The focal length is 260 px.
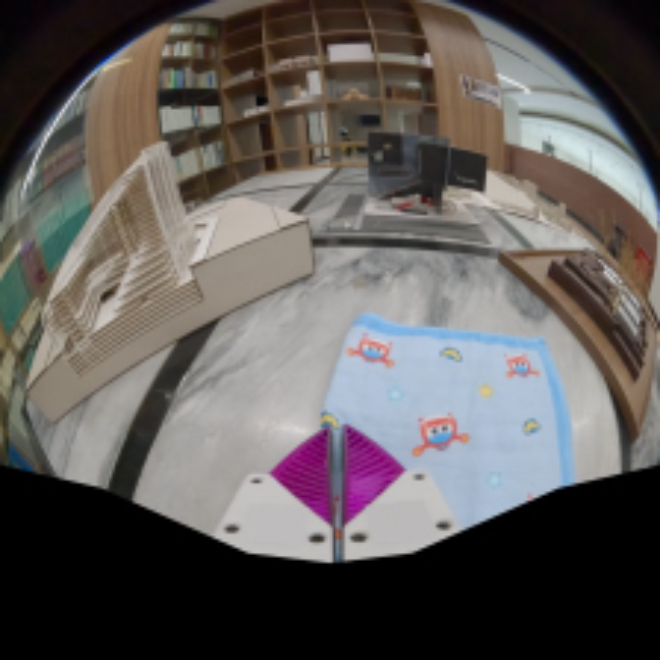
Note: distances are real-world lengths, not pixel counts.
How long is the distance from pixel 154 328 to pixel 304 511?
0.301m

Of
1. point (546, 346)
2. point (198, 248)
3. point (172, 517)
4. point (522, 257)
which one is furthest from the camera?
point (522, 257)

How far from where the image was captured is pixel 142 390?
0.244 metres

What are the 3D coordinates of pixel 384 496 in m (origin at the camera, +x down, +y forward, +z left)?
(0.063, 0.080, -0.020)

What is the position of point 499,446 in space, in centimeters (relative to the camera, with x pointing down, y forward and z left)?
(9.8, 16.4, -14.2)

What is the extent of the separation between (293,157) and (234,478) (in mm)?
3761

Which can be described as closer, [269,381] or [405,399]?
[405,399]

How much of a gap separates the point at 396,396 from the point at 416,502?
0.490ft

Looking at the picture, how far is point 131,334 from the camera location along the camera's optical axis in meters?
0.253

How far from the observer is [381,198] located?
654 mm

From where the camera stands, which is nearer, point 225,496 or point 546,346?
point 225,496

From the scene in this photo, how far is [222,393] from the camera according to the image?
0.240 meters

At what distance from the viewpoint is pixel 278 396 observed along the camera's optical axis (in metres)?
0.234

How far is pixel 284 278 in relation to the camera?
0.359 metres

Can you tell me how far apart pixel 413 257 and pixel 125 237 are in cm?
45.9

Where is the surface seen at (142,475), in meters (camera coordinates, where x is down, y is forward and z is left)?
(0.142, 0.164, 0.182)

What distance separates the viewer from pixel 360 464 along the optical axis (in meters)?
0.108

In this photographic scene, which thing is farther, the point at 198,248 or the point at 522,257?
the point at 522,257

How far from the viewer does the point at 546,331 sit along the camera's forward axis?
25.5 cm

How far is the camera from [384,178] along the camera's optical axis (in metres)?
0.615

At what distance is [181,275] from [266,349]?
14.1cm

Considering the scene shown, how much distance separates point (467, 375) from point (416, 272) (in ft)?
0.648

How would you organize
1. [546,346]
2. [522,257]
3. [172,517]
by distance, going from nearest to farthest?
[172,517]
[546,346]
[522,257]
